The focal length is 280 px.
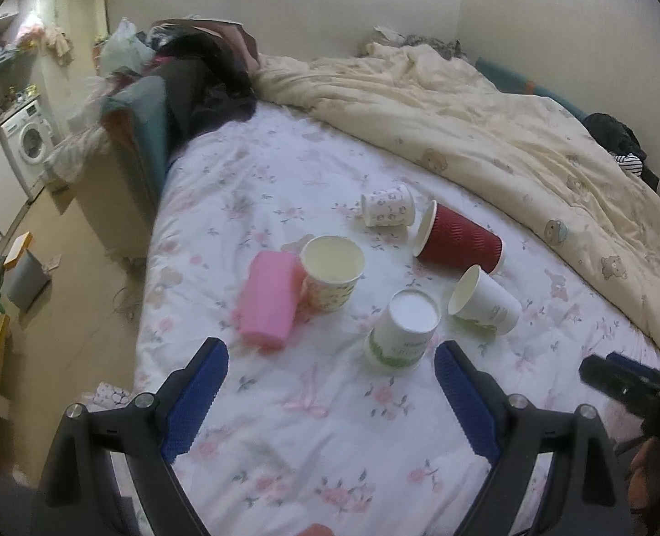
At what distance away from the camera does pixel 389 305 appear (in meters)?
0.254

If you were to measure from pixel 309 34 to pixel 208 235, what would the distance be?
1.371 m

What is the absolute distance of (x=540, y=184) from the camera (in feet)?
1.568

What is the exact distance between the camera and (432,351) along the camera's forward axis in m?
0.306

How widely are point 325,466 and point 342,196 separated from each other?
0.413 meters

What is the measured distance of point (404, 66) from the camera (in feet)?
3.175

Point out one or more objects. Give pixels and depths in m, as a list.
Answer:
- red ribbed cup (459,243): 0.352 m
- cream patterned cup (331,277): 0.289 m
- small patterned cup (388,206): 0.404 m
- plain white cup (484,300): 0.289 m
- floral bed sheet (311,411): 0.254 m
- pink box (270,302): 0.280 m

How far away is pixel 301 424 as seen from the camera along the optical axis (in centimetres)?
24.3

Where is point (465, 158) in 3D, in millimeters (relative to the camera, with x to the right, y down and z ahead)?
(270, -218, 484)

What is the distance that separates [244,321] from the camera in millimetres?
275

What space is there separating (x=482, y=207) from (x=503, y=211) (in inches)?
1.95

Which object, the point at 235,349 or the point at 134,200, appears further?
the point at 134,200

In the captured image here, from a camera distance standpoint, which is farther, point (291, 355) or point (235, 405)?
point (291, 355)

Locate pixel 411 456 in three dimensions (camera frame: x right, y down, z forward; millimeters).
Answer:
(81, 188, 226)

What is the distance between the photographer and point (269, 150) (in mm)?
557

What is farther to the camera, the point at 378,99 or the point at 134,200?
the point at 378,99

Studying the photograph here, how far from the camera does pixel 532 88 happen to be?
82.2 centimetres

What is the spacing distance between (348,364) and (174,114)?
1.930 ft
